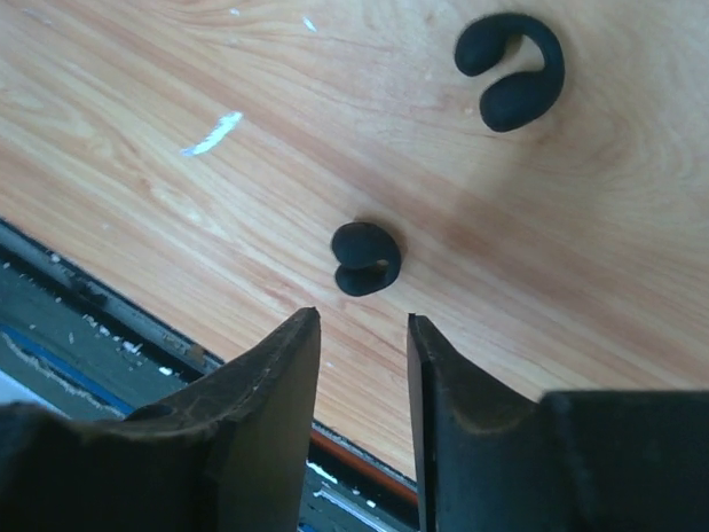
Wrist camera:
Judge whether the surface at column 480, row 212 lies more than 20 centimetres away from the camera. No.
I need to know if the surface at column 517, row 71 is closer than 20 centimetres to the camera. Yes.
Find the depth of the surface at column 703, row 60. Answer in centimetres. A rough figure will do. Estimated at 10 centimetres.
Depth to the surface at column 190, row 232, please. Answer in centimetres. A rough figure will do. That's 20 centimetres.
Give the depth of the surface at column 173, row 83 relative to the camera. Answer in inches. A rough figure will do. It's about 7 inches away.
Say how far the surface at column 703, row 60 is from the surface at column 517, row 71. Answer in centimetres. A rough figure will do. Around 4 centimetres.
